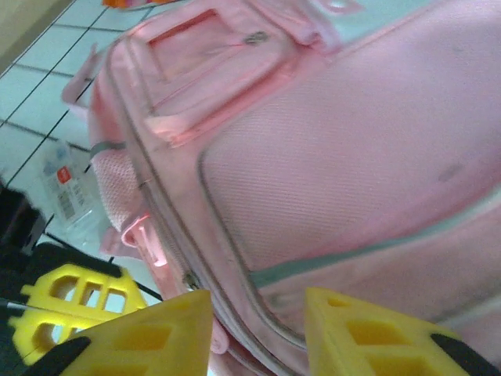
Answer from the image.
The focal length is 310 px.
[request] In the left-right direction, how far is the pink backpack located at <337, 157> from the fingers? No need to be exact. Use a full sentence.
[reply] The side-to-side move that centers the gripper on the pink backpack located at <337, 157> is 4 cm right.
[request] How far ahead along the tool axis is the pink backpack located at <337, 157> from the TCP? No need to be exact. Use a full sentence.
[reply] The axial distance from the jaws to the pink backpack located at <337, 157> is 9 cm.
